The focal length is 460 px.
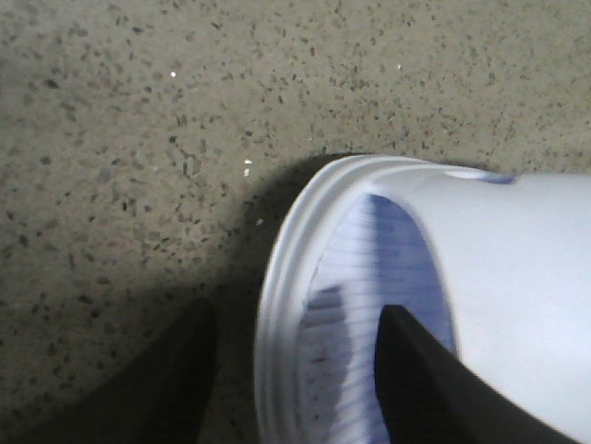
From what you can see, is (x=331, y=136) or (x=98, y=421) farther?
(x=331, y=136)

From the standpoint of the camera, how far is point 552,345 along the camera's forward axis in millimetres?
134

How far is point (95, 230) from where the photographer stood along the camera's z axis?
0.384 ft

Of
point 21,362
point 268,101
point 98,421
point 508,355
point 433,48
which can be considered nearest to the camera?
point 98,421

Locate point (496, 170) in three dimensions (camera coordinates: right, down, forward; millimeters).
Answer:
(93, -24, 215)

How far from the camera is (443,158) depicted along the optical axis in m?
0.195

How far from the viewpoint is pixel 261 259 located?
0.142m

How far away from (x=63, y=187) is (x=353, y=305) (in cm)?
7.9

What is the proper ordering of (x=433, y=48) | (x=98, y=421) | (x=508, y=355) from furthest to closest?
1. (x=433, y=48)
2. (x=508, y=355)
3. (x=98, y=421)

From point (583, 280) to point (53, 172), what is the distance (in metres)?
0.150

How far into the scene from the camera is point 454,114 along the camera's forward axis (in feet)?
0.667

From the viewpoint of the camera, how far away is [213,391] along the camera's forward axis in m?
0.129

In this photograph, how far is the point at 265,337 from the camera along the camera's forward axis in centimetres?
11.0

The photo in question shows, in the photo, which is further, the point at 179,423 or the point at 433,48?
the point at 433,48

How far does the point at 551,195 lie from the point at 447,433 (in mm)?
107

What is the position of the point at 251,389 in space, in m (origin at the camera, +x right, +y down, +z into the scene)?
(-0.012, 0.048, 0.135)

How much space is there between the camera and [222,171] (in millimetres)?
138

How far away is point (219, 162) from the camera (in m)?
0.138

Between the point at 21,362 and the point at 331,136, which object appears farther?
the point at 331,136

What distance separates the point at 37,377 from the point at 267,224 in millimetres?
71

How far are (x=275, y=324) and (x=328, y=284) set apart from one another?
0.78 inches

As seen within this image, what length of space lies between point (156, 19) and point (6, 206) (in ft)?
0.214

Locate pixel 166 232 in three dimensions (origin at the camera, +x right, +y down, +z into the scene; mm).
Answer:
(-35, 3, 127)
